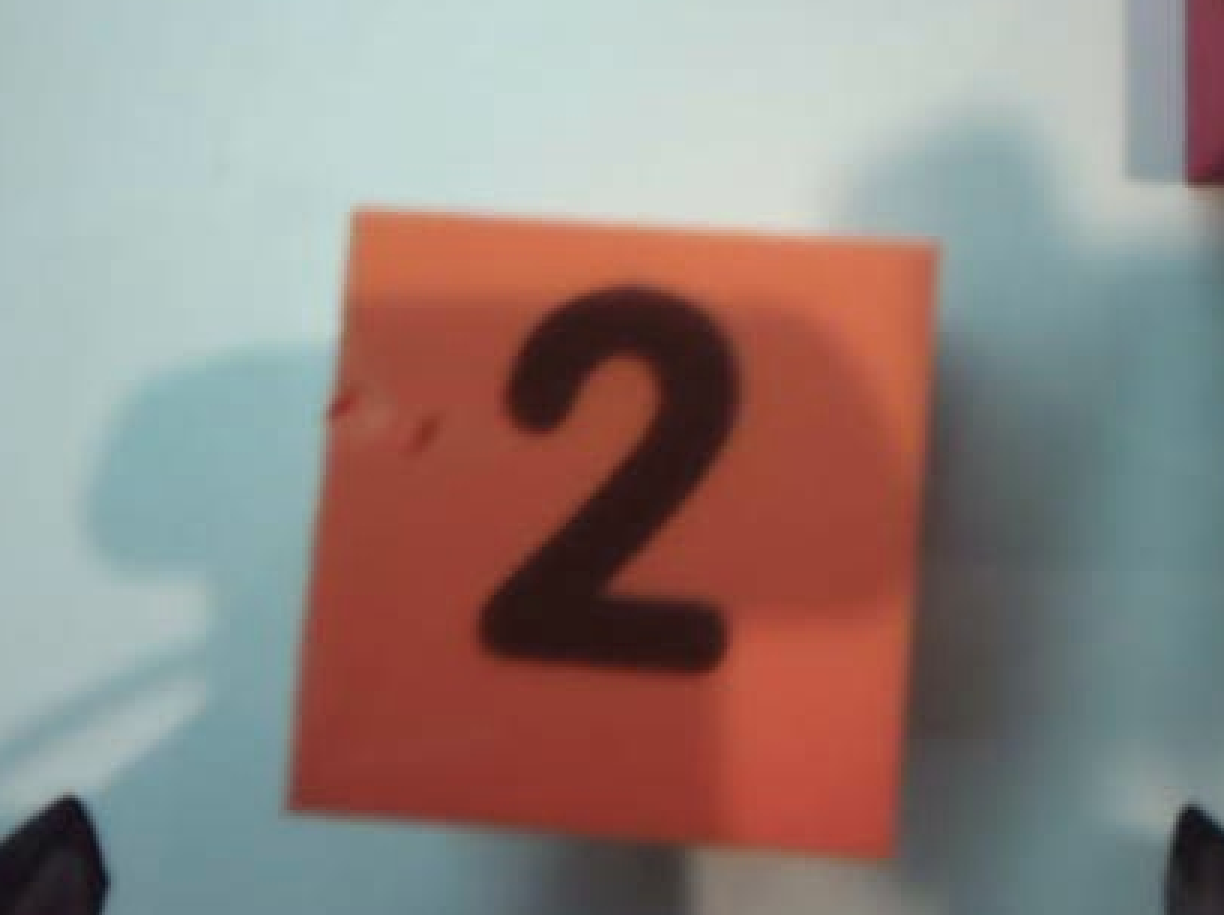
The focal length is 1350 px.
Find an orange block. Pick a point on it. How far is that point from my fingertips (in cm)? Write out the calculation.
Where the fingertips would meet: pixel (625, 855), depth ≈ 9.5 cm
Orange block: pixel (617, 545), depth ≈ 11.2 cm
Ahead = object depth - fingertip depth = 11.2 - 9.5 = 1.7 cm
Right of the fingertips ≈ -0.2 cm
Down from the fingertips ≈ -1.9 cm
Total distance = sqrt(ahead^2 + right^2 + down^2) = sqrt(1.7^2 + (-0.2)^2 + (-1.9)^2) = 2.6 cm
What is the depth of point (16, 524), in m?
0.166
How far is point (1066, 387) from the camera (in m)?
0.161
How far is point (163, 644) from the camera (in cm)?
16.4
